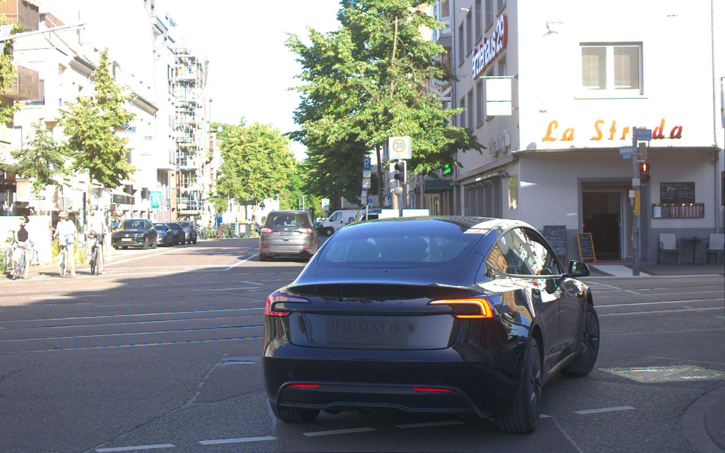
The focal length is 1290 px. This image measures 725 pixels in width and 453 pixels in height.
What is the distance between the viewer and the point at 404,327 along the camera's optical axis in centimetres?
787

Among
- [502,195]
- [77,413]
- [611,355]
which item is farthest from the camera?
[502,195]

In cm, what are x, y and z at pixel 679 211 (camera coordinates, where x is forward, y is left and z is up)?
(3671, -908, 28)

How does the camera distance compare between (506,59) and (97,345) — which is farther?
(506,59)

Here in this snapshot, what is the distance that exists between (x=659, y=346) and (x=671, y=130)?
22279 millimetres

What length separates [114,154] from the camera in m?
56.0

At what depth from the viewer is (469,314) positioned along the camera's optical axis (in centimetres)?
774

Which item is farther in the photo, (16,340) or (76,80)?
(76,80)

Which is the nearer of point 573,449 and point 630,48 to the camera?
point 573,449

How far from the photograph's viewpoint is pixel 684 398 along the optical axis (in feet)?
33.4

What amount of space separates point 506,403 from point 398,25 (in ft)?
110

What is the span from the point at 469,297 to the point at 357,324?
0.70m

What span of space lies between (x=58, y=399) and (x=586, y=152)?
92.4 ft

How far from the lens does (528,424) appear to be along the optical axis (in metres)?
8.26

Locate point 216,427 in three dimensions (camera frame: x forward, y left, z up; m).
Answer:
(8.94, 0.99, -1.41)

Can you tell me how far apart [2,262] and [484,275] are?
30141 millimetres

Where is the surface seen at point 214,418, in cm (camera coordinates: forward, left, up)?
(926, 104, -139)

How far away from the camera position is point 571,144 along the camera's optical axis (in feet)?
120

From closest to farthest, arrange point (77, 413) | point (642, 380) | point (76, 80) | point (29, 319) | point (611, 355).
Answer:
point (77, 413)
point (642, 380)
point (611, 355)
point (29, 319)
point (76, 80)

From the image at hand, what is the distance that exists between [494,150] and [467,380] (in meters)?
39.2

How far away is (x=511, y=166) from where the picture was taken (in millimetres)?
41398

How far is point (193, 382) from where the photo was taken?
36.5 feet

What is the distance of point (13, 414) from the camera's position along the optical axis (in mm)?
9425
